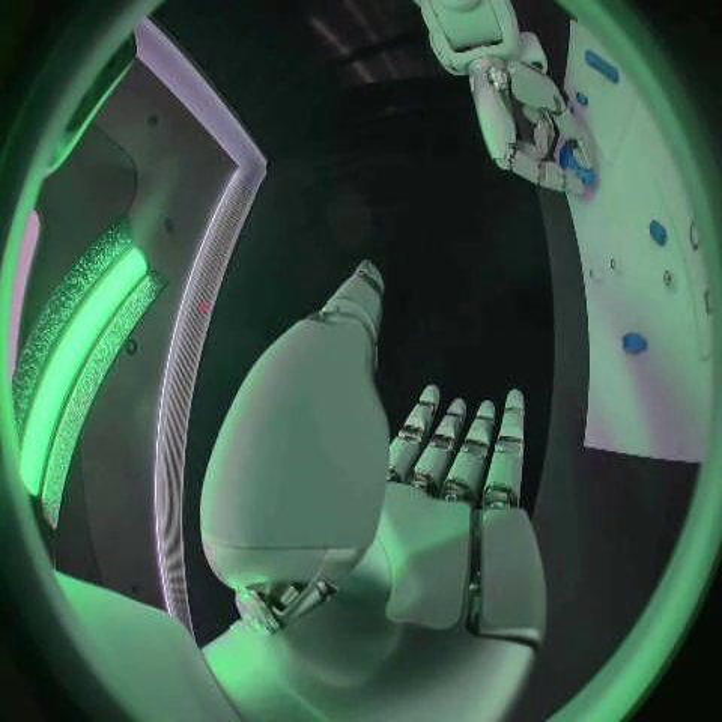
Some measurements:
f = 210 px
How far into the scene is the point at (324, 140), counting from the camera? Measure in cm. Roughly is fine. about 131 centimeters
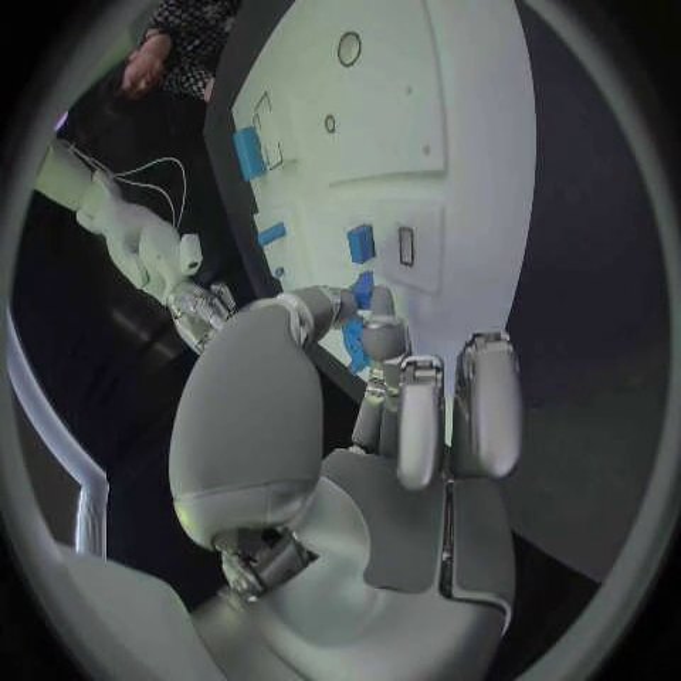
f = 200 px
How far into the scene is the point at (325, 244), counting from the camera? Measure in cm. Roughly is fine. about 21 centimeters
